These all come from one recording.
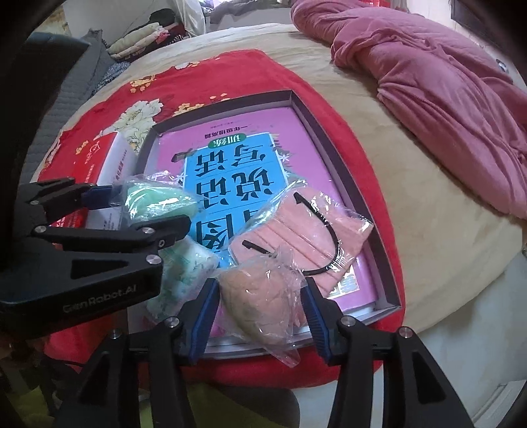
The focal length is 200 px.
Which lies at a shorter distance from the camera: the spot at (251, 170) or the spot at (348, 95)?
The spot at (251, 170)

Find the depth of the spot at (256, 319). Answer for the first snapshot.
~0.102 m

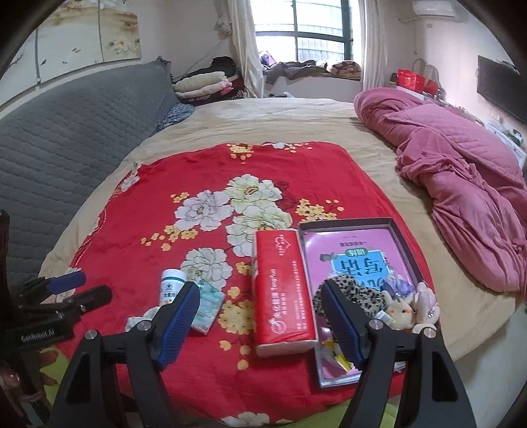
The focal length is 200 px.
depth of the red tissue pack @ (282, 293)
~0.245 m

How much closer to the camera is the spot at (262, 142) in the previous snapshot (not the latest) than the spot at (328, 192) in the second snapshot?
0.278 m

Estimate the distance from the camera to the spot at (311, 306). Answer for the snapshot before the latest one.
~0.092 m

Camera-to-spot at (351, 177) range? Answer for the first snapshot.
~0.160 m

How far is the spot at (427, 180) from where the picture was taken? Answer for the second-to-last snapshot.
~0.194 m

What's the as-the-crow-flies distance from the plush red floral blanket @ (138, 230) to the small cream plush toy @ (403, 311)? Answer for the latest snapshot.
~0.597 m

